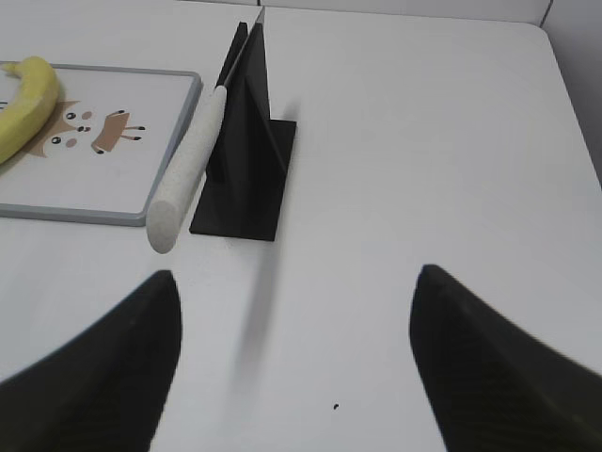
**How far off is point 202,385 from whoever took this picture? Use a full sentence.**
The z-distance from the camera to point 202,385 is 13.2 inches.

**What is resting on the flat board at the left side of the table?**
A yellow banana

**How far is it from the black stand located at 246,180 over to point 423,177? Use a full sentence.**
The segment joining the black stand located at 246,180 and point 423,177 has a length of 6.9 inches.

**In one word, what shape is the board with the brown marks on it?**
Rectangular

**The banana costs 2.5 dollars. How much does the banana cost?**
2.5 dollars

**Determine whether the black stand located at 246,180 is positioned at a distance of less than 8 inches from the camera. Write 1 for yes and 0 for no.**
0

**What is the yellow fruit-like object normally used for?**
Eating

